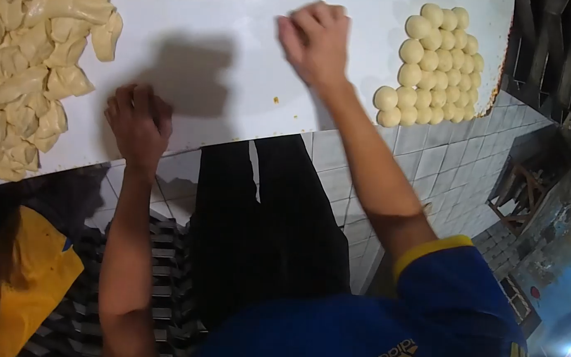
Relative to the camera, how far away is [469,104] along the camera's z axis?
499mm

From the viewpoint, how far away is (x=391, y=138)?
5.268 ft

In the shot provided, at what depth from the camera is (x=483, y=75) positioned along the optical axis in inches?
19.33

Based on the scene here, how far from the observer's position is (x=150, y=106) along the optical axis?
0.33 meters

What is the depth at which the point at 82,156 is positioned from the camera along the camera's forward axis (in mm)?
364

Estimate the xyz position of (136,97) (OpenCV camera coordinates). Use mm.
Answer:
(-214, -113, 311)

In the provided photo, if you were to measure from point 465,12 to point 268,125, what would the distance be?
481mm

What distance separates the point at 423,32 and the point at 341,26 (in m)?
0.19

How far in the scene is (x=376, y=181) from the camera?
35.8 cm

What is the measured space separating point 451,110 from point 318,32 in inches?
15.65

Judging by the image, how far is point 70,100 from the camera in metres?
0.31

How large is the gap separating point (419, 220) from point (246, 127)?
0.31 m

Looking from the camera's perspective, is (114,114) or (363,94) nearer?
(114,114)

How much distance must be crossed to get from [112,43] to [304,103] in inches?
13.03

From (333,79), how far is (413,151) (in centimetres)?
160.8

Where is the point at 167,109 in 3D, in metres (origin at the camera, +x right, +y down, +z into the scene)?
(-0.181, -0.103, 0.353)

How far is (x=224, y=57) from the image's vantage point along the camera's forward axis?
0.35m

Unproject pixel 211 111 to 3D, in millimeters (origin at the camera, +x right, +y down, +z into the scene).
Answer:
(-120, -107, 395)

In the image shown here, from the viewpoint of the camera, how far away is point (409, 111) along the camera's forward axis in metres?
0.47
